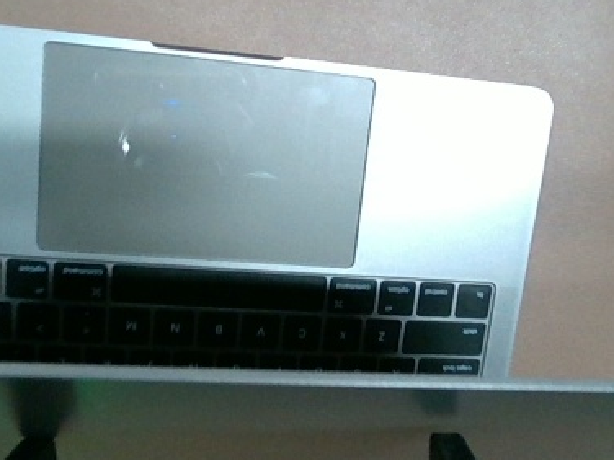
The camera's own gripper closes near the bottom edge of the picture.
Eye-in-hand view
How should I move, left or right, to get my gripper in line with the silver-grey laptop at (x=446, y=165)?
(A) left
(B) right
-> B
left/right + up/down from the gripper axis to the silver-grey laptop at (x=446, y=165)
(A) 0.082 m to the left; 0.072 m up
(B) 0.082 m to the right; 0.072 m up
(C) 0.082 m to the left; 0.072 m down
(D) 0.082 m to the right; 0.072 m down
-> B
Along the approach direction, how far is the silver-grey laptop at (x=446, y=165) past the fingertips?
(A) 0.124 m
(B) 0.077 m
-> A
